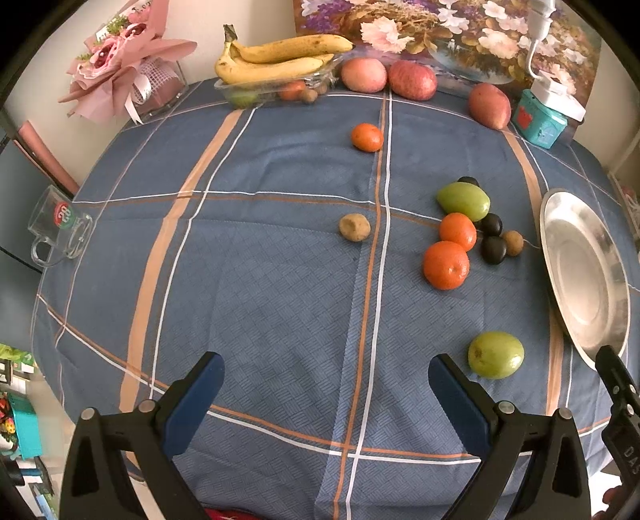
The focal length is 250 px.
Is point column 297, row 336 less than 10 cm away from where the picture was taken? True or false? false
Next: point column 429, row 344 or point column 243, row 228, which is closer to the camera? point column 429, row 344
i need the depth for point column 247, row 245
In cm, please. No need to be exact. 22 cm
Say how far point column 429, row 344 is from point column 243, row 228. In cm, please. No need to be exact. 20 cm
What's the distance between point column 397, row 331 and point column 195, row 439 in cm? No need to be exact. 20 cm
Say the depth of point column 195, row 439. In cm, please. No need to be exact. 16 cm
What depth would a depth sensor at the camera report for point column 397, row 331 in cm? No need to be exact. 19 cm
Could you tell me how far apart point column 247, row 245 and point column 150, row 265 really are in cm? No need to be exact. 12 cm
